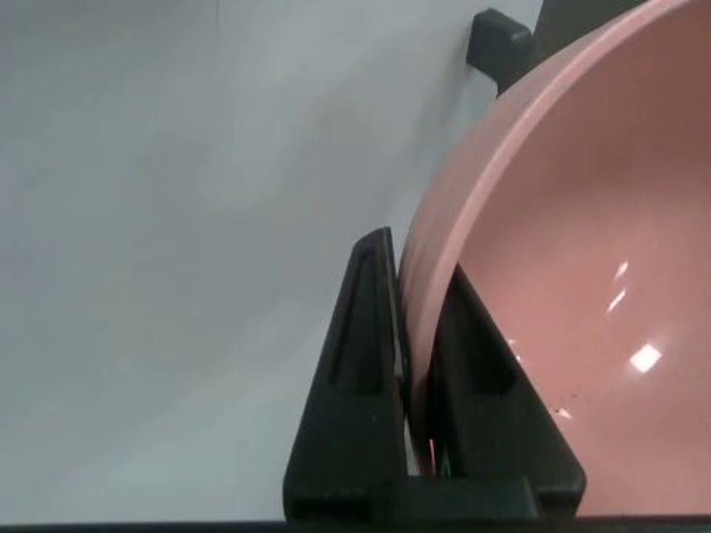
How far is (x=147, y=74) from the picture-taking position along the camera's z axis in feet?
0.403

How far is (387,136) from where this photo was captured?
0.203 m

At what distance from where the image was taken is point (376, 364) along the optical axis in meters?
0.082

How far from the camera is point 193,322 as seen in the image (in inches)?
8.11

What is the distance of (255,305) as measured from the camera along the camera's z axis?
227mm

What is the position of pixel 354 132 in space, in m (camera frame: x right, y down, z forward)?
(0.000, -0.052, 0.189)

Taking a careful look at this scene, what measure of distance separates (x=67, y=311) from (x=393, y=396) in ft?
0.423

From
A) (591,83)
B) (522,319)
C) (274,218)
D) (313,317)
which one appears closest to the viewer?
(591,83)

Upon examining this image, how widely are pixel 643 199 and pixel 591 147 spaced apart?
2.9 cm

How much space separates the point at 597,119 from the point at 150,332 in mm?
170

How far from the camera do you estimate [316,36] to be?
0.482 ft

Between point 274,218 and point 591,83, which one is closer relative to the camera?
point 591,83

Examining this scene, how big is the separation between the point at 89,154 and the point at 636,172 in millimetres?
150

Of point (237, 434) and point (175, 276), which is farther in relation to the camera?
point (237, 434)

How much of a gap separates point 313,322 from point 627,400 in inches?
6.64

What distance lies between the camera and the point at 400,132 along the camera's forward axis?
0.682ft

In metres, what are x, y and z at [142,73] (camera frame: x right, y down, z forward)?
(-0.053, -0.048, 0.122)

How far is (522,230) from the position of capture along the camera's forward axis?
13.8 centimetres

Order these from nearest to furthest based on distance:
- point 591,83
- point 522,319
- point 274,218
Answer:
point 591,83 → point 522,319 → point 274,218

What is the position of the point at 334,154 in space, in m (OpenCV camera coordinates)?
(-0.008, -0.043, 0.191)

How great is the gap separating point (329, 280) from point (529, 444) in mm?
195

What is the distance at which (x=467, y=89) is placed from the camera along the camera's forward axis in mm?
219

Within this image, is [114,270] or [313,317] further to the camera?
[313,317]
